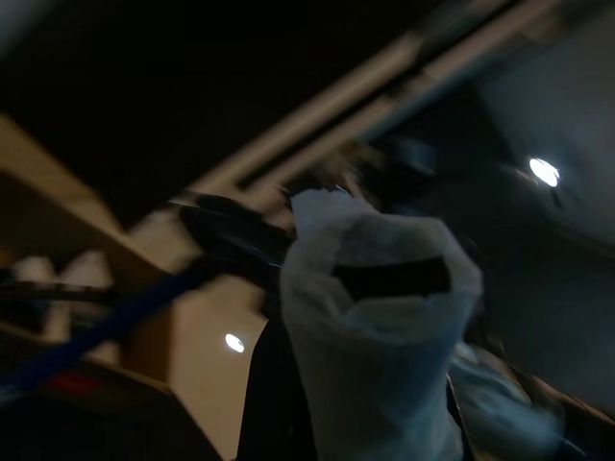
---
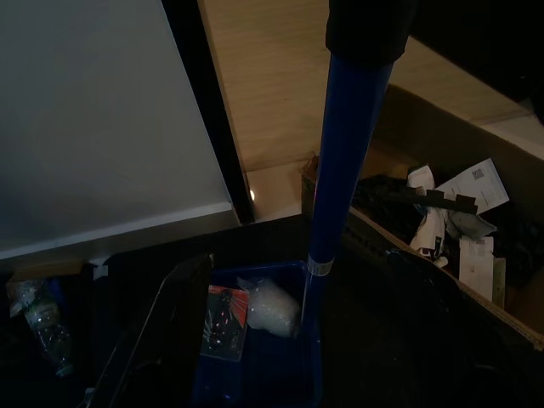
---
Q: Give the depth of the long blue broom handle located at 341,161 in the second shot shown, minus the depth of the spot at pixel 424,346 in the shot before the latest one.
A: 39 mm
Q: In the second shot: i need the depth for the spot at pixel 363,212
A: 676 mm
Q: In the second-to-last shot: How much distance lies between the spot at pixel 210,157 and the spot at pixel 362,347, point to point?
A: 942 mm
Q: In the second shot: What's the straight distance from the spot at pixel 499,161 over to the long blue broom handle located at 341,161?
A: 604 mm
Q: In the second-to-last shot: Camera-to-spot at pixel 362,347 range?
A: 109 mm
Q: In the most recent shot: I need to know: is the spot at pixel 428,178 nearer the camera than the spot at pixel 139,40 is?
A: no
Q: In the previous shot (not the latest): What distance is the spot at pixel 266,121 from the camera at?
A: 952 mm
